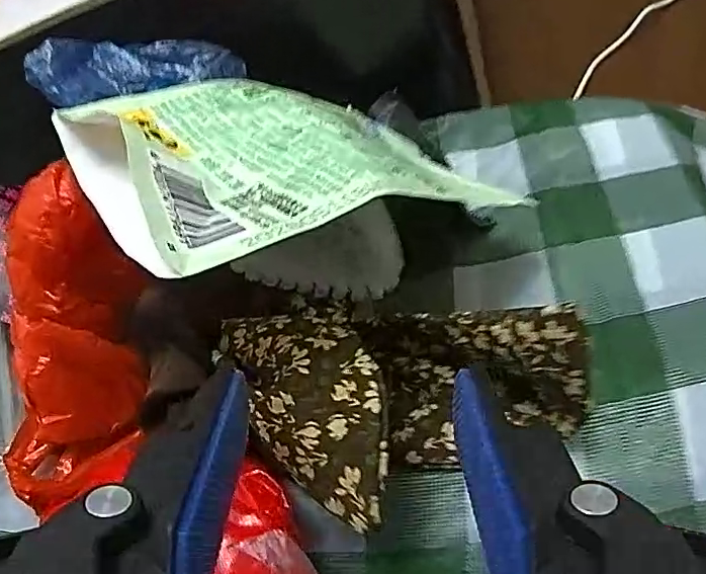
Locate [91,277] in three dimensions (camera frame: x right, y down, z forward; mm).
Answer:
(-80, -2, 179)

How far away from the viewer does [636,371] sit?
15.7 centimetres

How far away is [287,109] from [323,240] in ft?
0.147

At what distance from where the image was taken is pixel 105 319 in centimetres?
18.5

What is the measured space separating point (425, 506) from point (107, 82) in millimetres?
183

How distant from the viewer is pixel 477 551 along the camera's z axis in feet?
0.467

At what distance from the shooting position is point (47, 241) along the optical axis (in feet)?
0.561

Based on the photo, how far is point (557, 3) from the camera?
0.905m

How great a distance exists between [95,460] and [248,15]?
172mm

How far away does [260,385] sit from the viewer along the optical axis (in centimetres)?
14.3

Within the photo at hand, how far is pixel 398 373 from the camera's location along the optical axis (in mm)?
169

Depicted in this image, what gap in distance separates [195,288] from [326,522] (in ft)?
0.236

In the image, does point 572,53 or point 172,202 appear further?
point 572,53

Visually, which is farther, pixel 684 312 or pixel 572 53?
pixel 572 53

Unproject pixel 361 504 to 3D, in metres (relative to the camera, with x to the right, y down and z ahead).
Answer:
(0.002, 0.046, 0.125)

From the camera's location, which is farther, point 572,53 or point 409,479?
point 572,53

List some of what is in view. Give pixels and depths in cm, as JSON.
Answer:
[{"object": "green-and-white packet", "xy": [249, 178], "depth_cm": 14.7}]

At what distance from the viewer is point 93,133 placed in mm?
158
